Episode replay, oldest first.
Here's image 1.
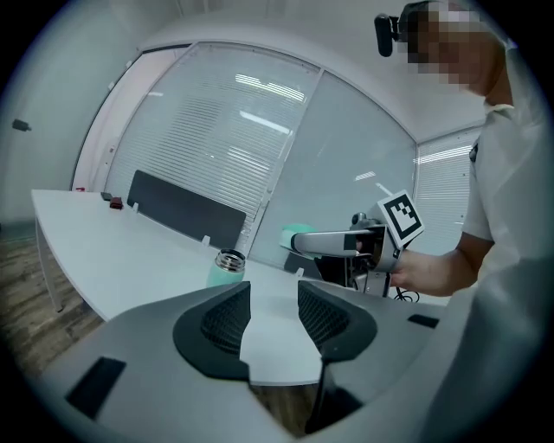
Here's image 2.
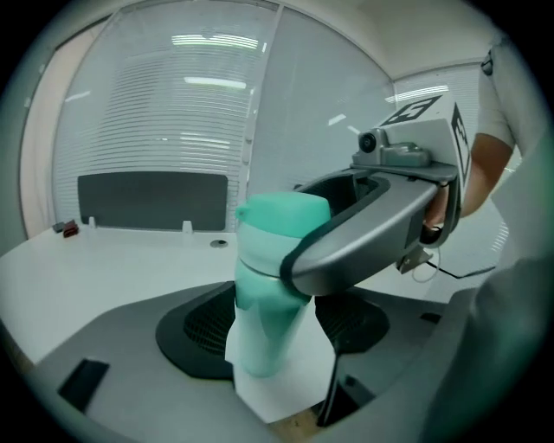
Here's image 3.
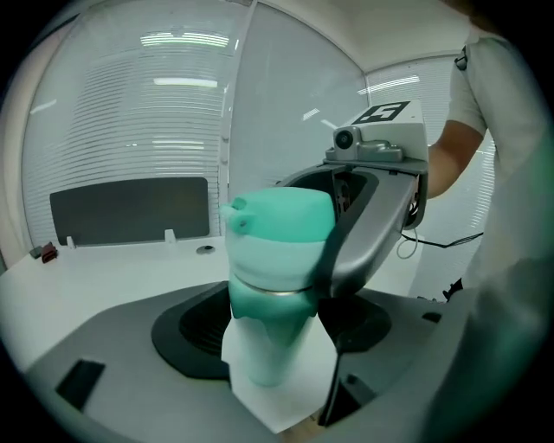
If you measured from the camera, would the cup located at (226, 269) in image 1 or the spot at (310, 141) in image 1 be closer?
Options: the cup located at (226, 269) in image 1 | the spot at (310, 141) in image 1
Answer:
the cup located at (226, 269) in image 1
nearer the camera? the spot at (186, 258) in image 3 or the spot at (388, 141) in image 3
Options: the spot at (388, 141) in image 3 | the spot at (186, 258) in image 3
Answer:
the spot at (388, 141) in image 3
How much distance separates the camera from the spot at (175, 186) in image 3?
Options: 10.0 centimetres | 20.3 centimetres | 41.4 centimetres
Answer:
41.4 centimetres
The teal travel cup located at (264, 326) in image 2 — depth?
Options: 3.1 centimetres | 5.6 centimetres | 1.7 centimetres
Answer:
5.6 centimetres
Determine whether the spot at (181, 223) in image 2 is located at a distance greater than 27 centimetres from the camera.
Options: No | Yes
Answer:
Yes
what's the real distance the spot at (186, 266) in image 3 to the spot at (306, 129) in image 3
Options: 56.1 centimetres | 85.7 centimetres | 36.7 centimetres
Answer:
85.7 centimetres
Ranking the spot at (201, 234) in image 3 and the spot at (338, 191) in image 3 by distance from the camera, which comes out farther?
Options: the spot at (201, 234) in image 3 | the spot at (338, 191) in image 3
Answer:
the spot at (201, 234) in image 3
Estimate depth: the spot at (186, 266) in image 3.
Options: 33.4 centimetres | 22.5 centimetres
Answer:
33.4 centimetres
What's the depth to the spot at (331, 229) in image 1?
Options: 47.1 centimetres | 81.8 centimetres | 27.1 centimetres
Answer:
81.8 centimetres
